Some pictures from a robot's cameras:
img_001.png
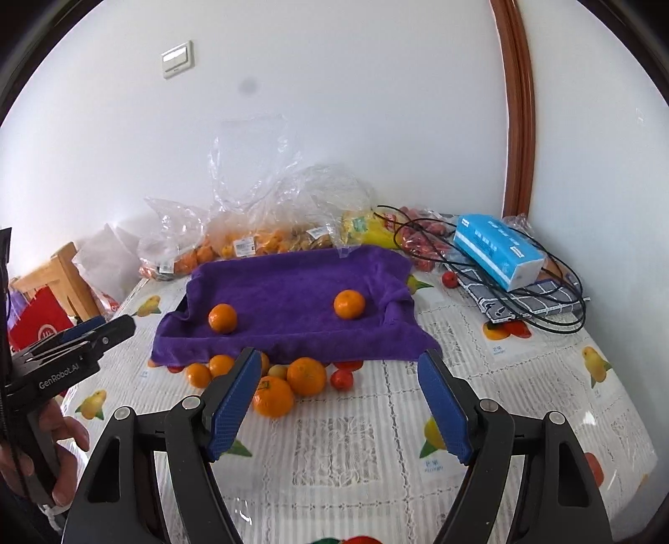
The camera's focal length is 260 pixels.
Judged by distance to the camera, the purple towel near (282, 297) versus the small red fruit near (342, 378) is farther.
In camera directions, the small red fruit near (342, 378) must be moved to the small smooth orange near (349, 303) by 0.4 in right, 2.9 in up and 3.1 in forward.
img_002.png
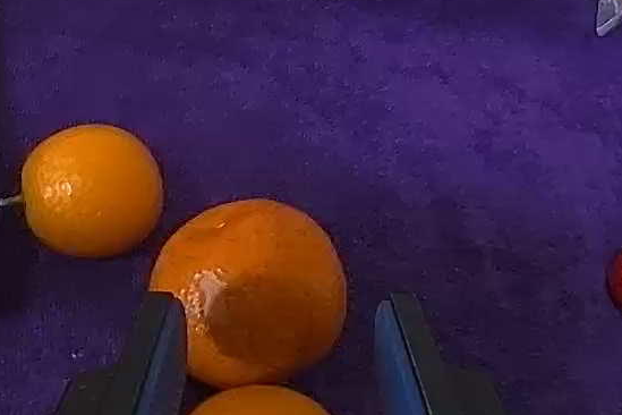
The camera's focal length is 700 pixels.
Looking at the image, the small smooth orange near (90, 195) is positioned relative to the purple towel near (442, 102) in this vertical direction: down.
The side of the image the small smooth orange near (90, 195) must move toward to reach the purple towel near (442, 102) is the right.
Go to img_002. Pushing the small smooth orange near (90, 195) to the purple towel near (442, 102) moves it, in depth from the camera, farther
